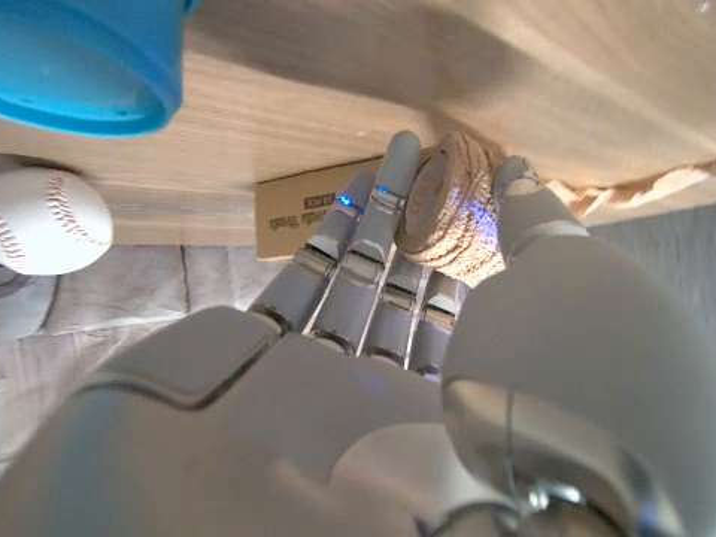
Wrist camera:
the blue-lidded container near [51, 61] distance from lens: 3.8 inches
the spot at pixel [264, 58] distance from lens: 6.3 inches
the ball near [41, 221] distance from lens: 9.8 inches
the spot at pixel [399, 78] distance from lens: 6.7 inches
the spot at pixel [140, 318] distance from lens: 24.2 inches
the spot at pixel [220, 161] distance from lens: 10.7 inches
